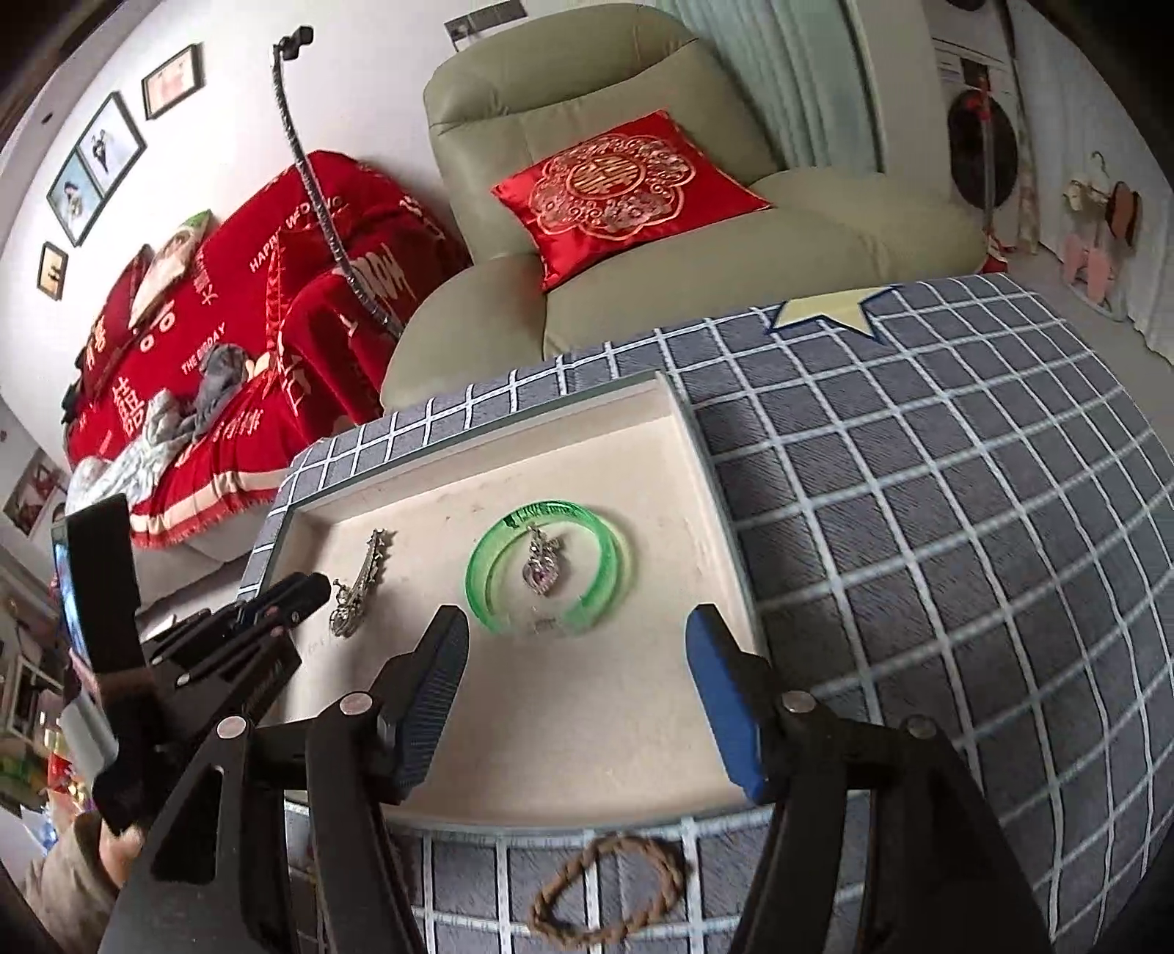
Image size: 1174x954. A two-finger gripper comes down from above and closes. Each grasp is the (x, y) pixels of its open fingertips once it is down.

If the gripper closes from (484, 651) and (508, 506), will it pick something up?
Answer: No

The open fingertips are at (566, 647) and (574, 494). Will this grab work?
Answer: Yes

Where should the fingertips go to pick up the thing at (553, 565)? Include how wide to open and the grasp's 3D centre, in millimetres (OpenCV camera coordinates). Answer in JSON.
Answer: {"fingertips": [[471, 628], [608, 517]], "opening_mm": 90, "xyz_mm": [-17, 36, 224]}

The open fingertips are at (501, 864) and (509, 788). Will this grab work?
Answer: Yes

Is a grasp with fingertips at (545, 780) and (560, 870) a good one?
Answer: Yes

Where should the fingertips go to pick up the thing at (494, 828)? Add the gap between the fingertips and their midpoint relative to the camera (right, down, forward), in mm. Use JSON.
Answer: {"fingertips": [[533, 797], [536, 856]], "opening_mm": 26, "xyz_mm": [-16, 127, 143]}

